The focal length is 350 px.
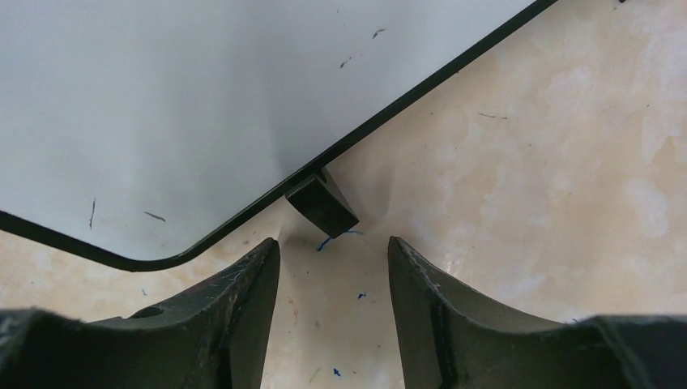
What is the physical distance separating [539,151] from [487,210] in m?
0.03

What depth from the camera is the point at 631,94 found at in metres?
0.15

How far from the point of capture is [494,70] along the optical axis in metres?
0.15

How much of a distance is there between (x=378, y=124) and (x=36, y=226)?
16.8 cm

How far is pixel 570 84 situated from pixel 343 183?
10.7 cm

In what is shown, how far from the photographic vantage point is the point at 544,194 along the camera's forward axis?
0.488ft

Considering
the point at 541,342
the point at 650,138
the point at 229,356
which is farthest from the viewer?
the point at 650,138

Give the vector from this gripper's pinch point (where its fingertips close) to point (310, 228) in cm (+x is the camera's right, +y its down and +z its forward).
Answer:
(-1.1, -0.6, 0.7)

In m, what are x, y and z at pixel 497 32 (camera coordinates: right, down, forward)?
(0.067, -0.072, 0.152)

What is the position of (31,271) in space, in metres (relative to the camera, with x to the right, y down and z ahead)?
(-0.149, 0.035, 0.165)

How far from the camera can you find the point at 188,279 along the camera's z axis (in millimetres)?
159

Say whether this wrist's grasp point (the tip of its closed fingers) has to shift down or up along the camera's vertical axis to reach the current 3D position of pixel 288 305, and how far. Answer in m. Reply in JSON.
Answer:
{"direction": "down", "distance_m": 0.027}

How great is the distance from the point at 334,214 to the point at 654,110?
14.2 cm

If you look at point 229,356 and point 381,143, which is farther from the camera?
point 381,143

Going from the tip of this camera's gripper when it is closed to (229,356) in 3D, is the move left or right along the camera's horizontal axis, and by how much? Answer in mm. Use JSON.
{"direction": "left", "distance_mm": 23}

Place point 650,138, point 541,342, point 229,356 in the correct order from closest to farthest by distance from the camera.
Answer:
point 541,342
point 229,356
point 650,138

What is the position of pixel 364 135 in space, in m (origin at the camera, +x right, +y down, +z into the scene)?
(0.009, -0.027, 0.156)

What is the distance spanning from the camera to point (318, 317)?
154 mm

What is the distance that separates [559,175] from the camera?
14.8 centimetres

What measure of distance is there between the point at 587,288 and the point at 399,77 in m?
0.12

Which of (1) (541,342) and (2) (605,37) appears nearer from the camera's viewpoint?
(1) (541,342)

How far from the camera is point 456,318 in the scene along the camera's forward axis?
0.227 ft

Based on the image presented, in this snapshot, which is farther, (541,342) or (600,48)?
(600,48)

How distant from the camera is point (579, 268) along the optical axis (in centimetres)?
14.6

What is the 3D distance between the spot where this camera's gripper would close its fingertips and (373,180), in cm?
3.3

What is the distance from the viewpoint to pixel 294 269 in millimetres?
155

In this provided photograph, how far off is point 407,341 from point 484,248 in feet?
0.20
